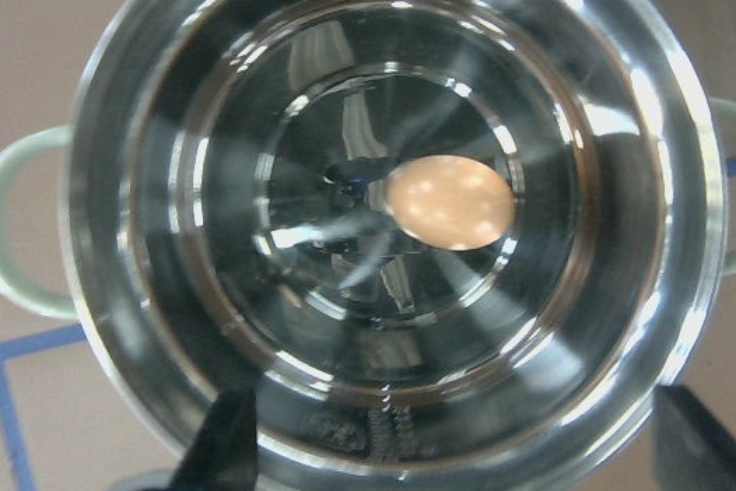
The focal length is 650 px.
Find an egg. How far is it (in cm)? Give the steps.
Location: (449, 200)
Endpoints: (386, 202), (514, 202)
Span in pixels = 514 − 386 = 128 px
Physical span ≈ 5.7 cm
Distance from the camera = focal length × physical span ÷ span in pixels = 650 × 5.7 ÷ 128 = 28.9 cm
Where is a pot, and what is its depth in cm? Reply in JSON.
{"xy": [354, 28], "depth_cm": 29.9}
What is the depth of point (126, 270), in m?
0.240
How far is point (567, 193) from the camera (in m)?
0.305
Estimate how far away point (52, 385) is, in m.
0.347
